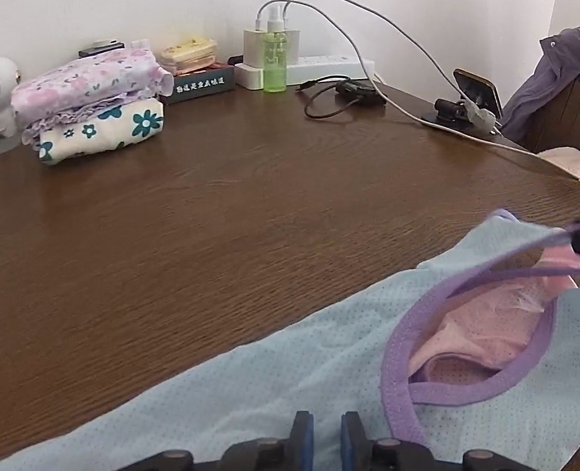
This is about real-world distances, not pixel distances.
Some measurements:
> Report the point-to-point distance between pixel [174, 145] and pixel [47, 176].
about 5.3 inches
> What's the z-distance of pixel [135, 445] from the camera?
about 5.6 inches
> what depth is pixel [47, 176] at
about 14.9 inches
> Distance of pixel [174, 145] from camera < 10 inches? Return a boolean.
false
> From where this photo was taken, how far away is pixel [212, 167]?
about 14.3 inches
> is pixel [467, 134] further away than 40 inches from cam
Return a boolean.
false
> Compute the depth of pixel [569, 220] in camera coordinates.
about 12.5 inches
> Camera-to-pixel [426, 160] range?
about 15.4 inches
